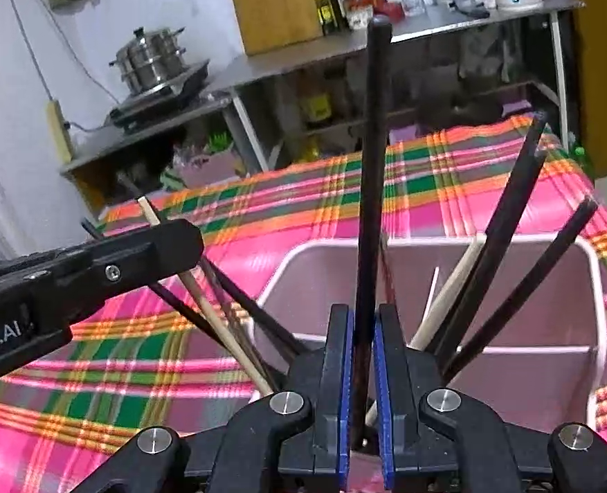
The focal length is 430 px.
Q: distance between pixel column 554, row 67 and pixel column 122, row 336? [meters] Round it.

1.4 m

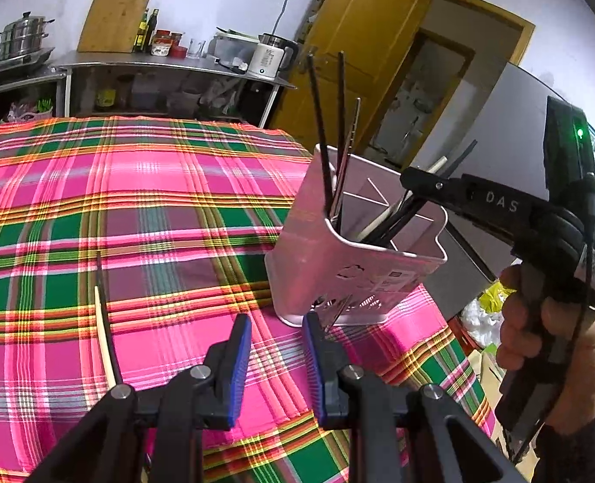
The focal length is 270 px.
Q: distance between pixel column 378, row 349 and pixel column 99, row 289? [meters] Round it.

0.3 m

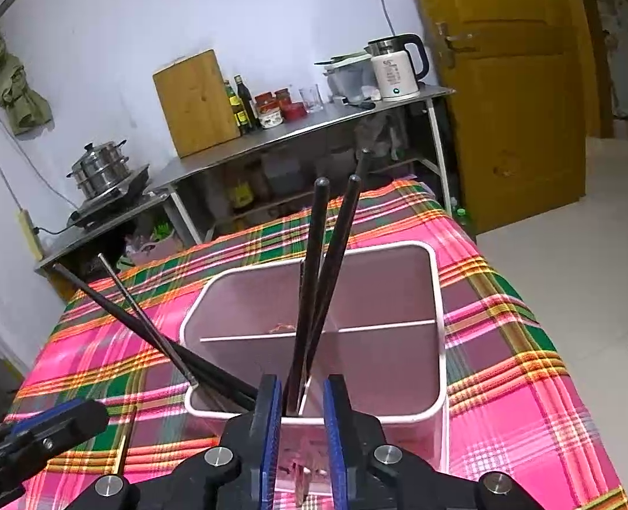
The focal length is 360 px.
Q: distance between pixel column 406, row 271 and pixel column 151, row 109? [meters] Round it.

1.7 m

